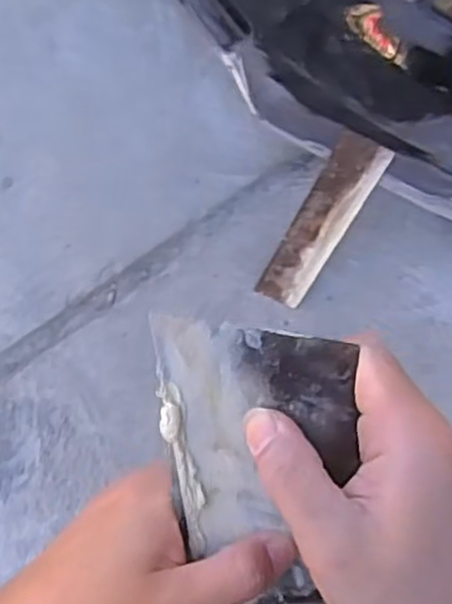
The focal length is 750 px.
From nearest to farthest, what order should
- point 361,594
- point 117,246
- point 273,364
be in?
point 361,594 < point 273,364 < point 117,246

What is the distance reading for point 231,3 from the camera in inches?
44.40

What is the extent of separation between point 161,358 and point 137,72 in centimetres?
124.5

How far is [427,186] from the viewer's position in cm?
121.1

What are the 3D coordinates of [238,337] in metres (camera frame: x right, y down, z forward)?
(0.005, 0.014, 0.279)

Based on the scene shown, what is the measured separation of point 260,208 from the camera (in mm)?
1476

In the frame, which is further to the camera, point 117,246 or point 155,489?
point 117,246

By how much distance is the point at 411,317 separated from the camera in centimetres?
146.6

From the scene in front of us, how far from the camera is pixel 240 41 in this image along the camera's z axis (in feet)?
3.970

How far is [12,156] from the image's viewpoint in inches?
54.69

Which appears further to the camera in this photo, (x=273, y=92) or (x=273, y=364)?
(x=273, y=92)

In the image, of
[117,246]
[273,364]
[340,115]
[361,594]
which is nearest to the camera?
[361,594]

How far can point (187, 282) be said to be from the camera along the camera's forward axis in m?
1.414

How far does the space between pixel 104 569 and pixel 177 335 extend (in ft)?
0.302

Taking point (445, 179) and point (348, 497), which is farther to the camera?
point (445, 179)

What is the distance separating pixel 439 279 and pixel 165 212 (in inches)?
21.15

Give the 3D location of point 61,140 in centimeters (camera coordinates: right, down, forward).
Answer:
(-29.8, -28.8, 140.2)

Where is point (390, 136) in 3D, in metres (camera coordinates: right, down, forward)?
(0.238, -0.235, 1.142)

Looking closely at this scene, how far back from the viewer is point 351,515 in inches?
10.24

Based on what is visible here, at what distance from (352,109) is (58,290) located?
1.948ft

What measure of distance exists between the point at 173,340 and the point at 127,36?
129.6 cm

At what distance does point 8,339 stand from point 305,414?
112.1cm

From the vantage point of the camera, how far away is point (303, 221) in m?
1.304
